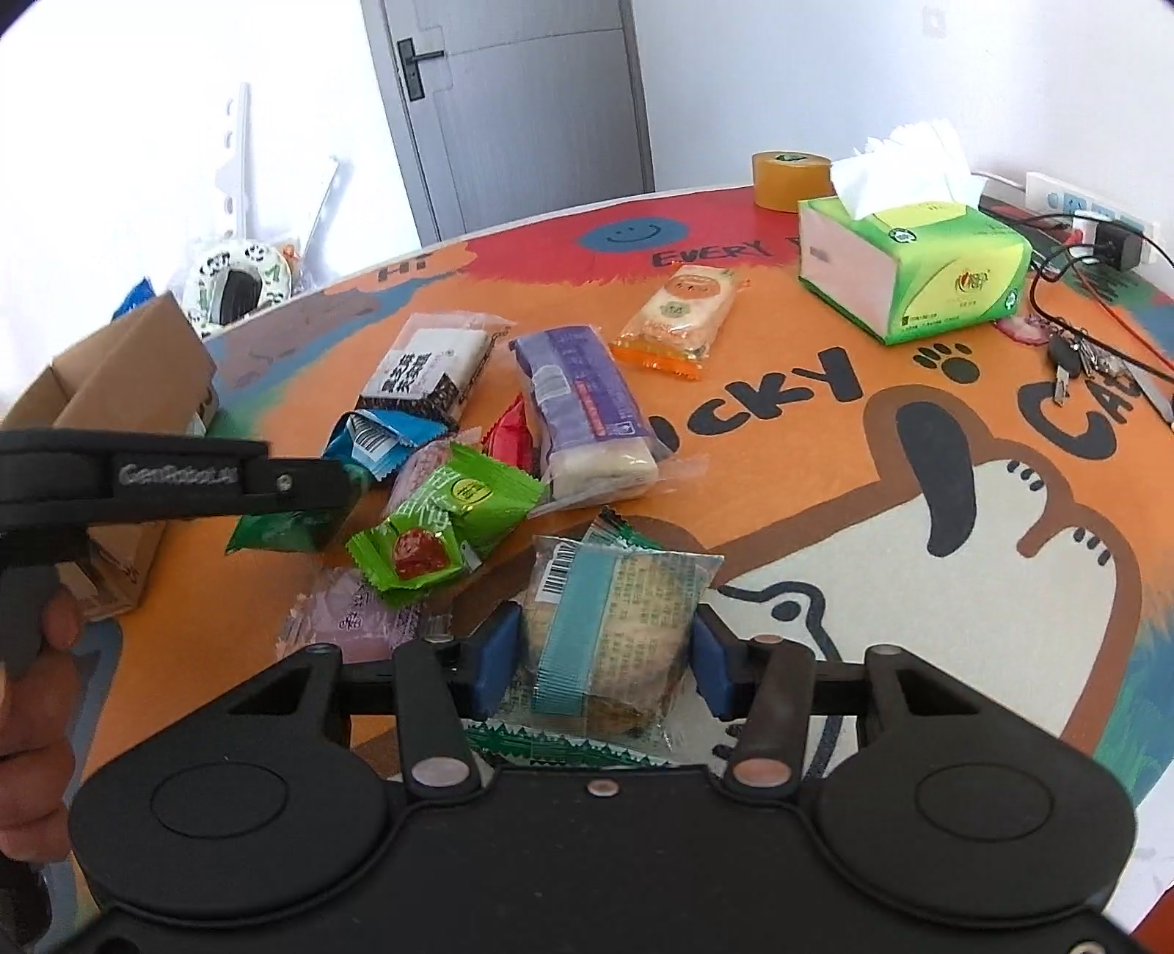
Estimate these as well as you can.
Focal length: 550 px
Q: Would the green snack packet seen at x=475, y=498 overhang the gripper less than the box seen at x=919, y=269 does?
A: yes
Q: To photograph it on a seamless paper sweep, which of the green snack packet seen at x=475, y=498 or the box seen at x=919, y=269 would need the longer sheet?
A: the box
